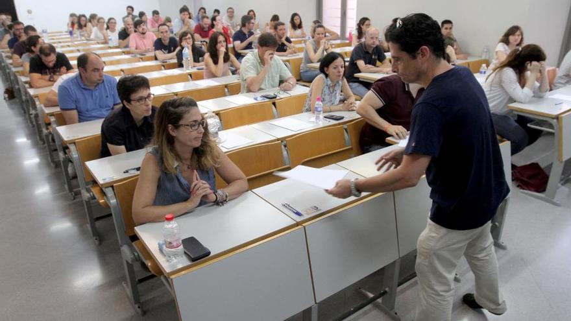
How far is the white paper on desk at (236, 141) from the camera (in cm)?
282.4
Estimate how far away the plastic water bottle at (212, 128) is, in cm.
288.9
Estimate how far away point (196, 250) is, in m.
1.506
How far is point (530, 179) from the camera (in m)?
3.648
